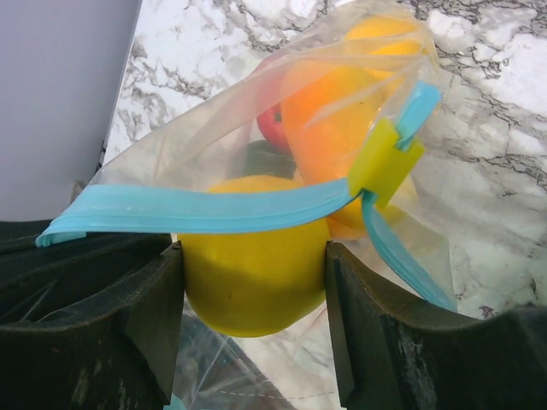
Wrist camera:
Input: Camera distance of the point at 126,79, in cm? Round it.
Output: Approximately 48 centimetres.
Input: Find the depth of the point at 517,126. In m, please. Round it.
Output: Roughly 0.22 metres from the viewpoint.
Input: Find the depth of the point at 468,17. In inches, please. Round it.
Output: It's roughly 9 inches from the lens.
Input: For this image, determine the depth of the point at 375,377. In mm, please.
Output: Maybe 71 millimetres.
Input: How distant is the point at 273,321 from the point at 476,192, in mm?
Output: 189 millimetres
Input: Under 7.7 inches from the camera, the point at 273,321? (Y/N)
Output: Y
